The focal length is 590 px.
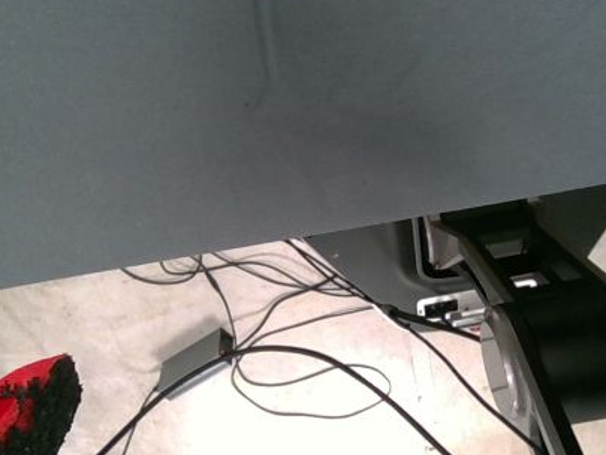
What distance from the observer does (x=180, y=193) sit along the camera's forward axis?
0.813 ft

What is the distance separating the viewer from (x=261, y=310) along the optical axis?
1.51m

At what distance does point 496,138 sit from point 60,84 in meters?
0.17

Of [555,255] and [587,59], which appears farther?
[555,255]

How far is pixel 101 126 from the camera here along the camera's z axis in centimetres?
23.0

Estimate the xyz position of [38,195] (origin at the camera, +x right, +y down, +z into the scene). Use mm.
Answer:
(-111, -13, 246)

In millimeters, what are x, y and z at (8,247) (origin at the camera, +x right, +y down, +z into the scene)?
(-131, 9, 260)

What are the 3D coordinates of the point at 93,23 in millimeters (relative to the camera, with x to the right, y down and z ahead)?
(-74, -72, 208)

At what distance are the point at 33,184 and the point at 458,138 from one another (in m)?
0.18

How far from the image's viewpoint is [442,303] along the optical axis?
1046 mm

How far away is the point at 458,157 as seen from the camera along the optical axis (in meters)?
0.24

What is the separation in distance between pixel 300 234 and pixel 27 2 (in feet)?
0.45

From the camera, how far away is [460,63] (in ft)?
0.73

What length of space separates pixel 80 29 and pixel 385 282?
85.2cm

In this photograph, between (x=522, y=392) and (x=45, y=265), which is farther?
(x=522, y=392)

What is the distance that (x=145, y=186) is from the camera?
245 mm

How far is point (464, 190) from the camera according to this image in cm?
25.3

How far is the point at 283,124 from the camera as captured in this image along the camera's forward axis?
233 mm

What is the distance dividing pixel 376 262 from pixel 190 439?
3.283ft

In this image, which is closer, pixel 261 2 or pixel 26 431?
pixel 26 431

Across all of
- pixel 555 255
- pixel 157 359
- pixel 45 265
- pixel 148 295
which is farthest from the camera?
pixel 157 359

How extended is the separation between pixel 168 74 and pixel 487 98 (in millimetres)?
123

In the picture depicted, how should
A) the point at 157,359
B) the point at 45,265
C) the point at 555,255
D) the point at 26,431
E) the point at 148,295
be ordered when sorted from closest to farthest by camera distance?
the point at 26,431 < the point at 45,265 < the point at 555,255 < the point at 148,295 < the point at 157,359
